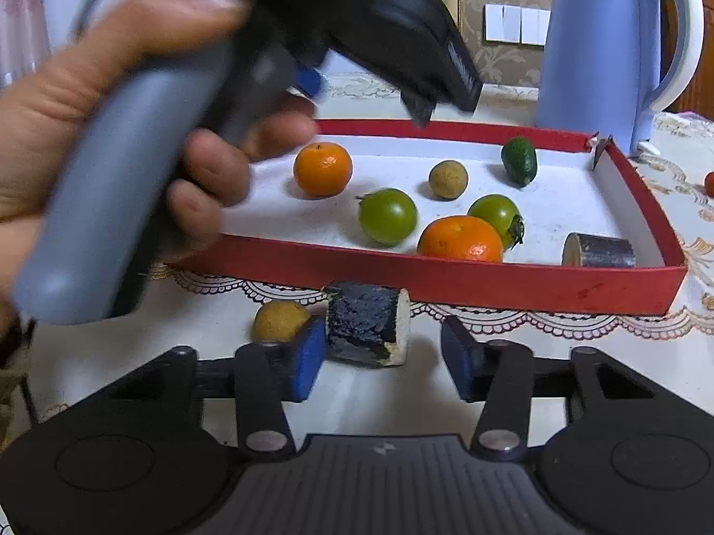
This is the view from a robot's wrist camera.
[request] To pick up the small yellow fruit at x=448, y=179, how wide is it across?
[reply] 0.028 m
[request] Compare the blue kettle at x=601, y=83 with the tray at x=554, y=205: which one is closer to the camera?
[reply] the tray
[request] hey which is further back, the cut dark cylinder at x=583, y=250 or the small yellow fruit at x=448, y=179
[reply] the small yellow fruit
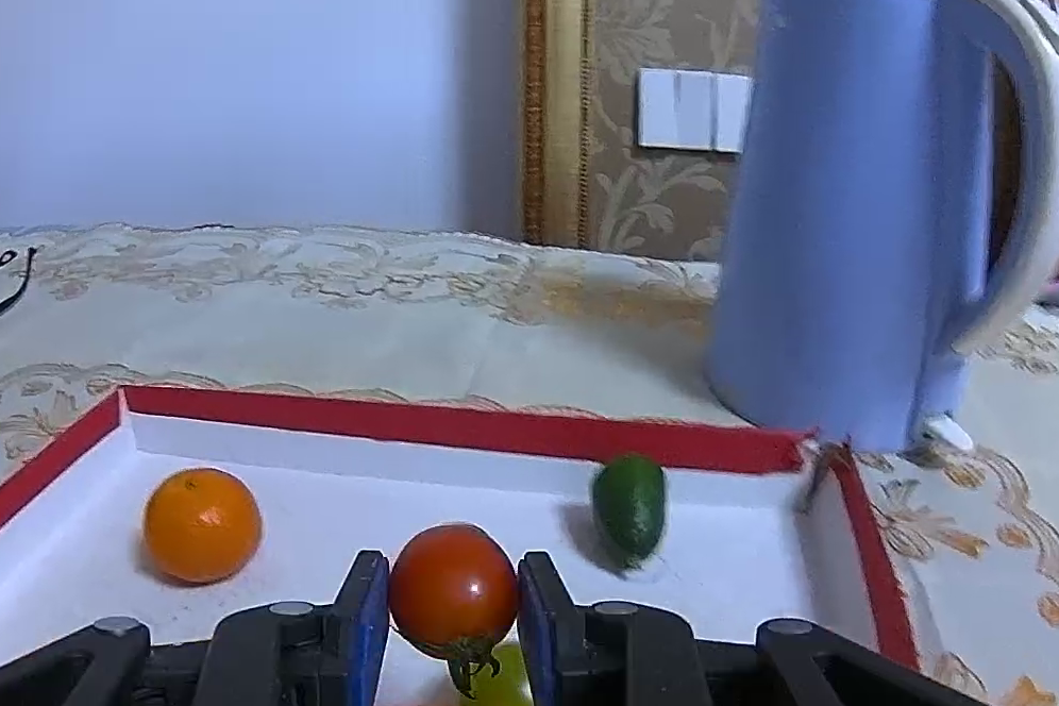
[request] To pick up the green fruit at x=628, y=490, how wide is it across?
[reply] 0.026 m
[request] hey which is further back, the green fruit at x=628, y=490 or the blue kettle at x=859, y=299
[reply] the blue kettle
